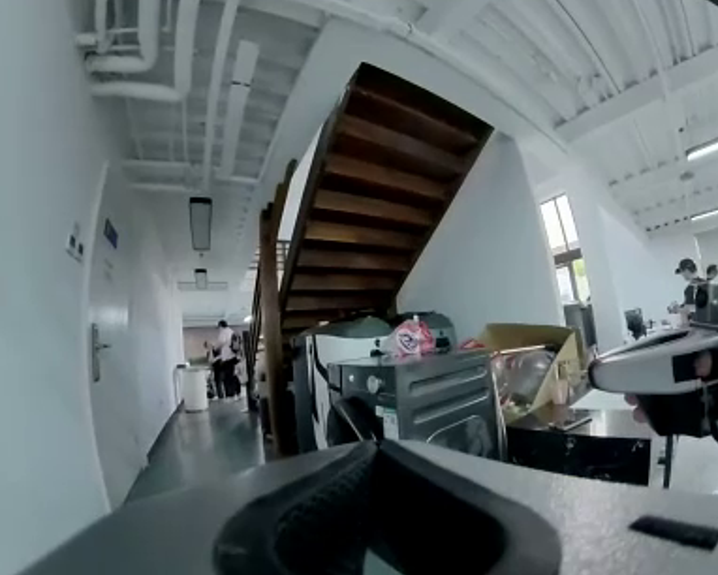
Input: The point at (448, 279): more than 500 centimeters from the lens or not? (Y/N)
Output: N
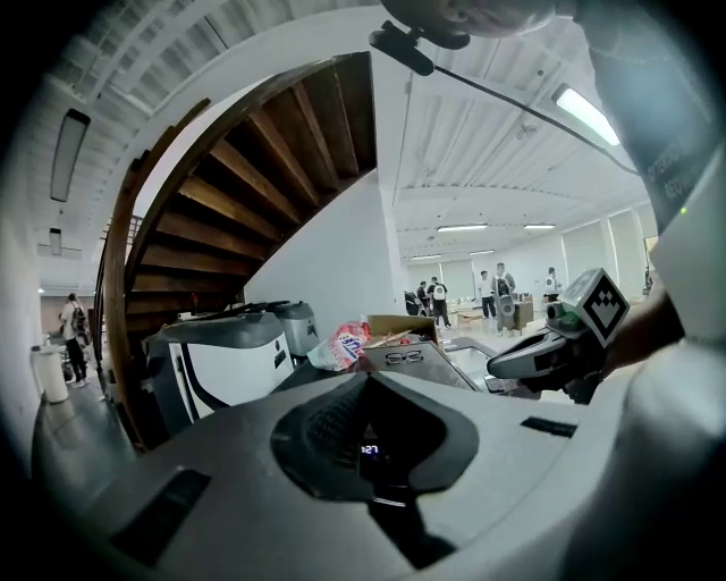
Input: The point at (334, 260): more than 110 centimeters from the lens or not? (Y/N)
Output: Y
